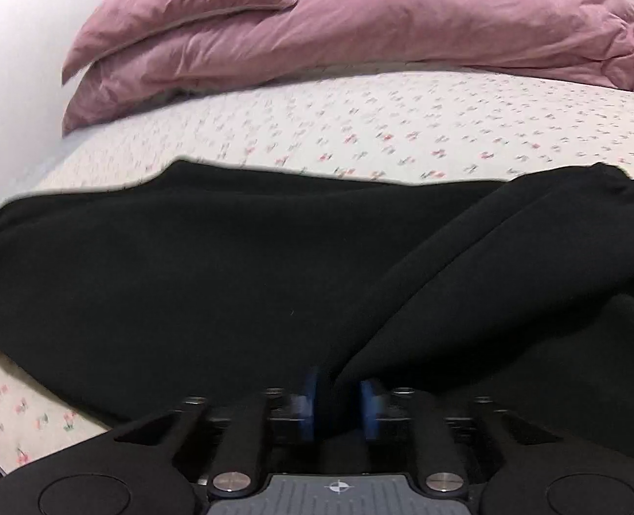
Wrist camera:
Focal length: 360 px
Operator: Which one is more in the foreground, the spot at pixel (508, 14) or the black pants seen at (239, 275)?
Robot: black pants seen at (239, 275)
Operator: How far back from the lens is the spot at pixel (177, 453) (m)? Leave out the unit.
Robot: 0.064
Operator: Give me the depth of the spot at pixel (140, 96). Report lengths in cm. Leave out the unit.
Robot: 74.8
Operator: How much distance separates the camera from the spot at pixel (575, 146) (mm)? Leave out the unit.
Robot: 327
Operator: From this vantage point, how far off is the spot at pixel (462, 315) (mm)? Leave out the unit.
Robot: 130
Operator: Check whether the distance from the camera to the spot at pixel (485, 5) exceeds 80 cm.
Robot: no
